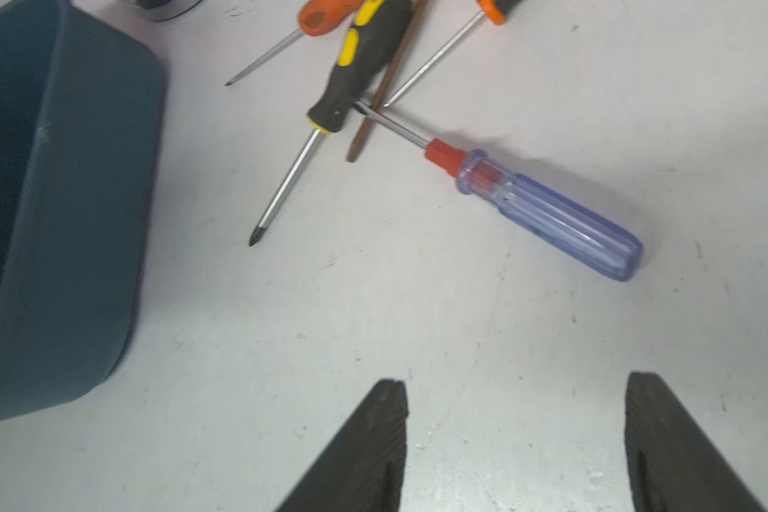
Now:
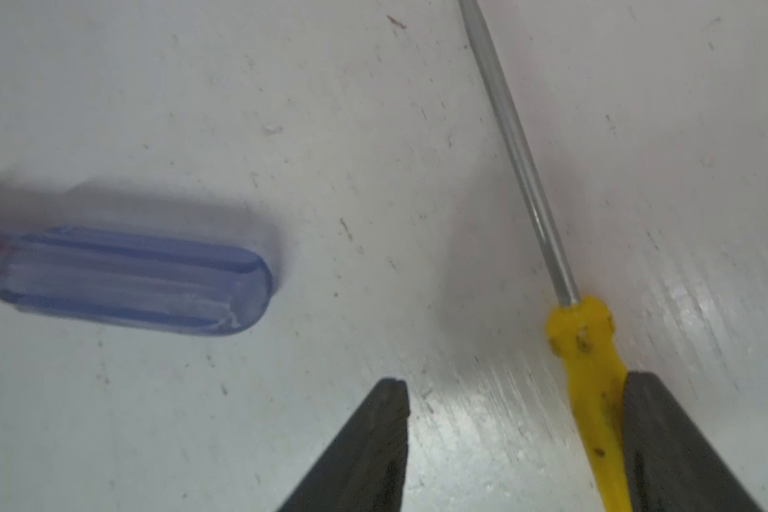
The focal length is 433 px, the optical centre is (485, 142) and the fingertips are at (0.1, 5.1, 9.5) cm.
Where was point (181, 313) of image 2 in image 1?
[590, 252]
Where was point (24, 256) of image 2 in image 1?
[514, 184]
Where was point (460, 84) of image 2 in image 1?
out of view
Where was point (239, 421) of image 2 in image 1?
[576, 345]
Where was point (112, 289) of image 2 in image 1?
[555, 222]
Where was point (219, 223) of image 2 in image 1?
[614, 212]
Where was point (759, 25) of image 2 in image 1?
out of view
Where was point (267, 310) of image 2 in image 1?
[633, 277]
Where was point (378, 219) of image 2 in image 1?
[725, 252]
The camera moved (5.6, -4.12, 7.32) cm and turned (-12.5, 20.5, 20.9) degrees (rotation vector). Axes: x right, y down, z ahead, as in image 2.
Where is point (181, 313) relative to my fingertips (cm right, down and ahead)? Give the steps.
In image 1: (590, 252)
Lens distortion: small
With the camera's turn undone = (590, 252) rotated by (12.5, -20.5, -20.9) degrees = (449, 140)
Parallax in x = 449 - 181 = 268 px
Pixels from centre = 449 - 485 = -36 px
Depth = (focal length * move right - pixels from centre * move ahead) / parallax = (433 * 5.6 - (-36) * 7.32) / 268 = (2424.8 - (-263.52)) / 268 = 2688.32 / 268 = 10.0 cm
Right of the camera: about -7.1 cm
Down from the camera: about 3.7 cm
Offset = (right, down, depth) - fingertips = (-7.1, 3.7, 10.0) - (0.1, 5.1, 9.5) = (-7.2, -1.4, 0.5) cm
Between the fingers? no
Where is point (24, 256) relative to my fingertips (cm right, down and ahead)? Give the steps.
In image 1: (514, 184)
Lens distortion: small
With the camera's turn undone = (514, 184) rotated by (12.5, -20.5, -20.9) degrees = (354, 106)
Parallax in x = 354 - 24 = 330 px
Pixels from centre = 354 - 485 = -131 px
Depth = (focal length * move right - pixels from centre * move ahead) / parallax = (433 * 5.6 - (-131) * 7.32) / 330 = (2424.8 - (-958.92)) / 330 = 3383.72 / 330 = 10.3 cm
Right of the camera: about -11.1 cm
Down from the camera: about 2.5 cm
Offset = (right, down, depth) - fingertips = (-11.1, 2.5, 10.3) - (0.1, 5.1, 9.5) = (-11.2, -2.6, 0.8) cm
Between the fingers? no
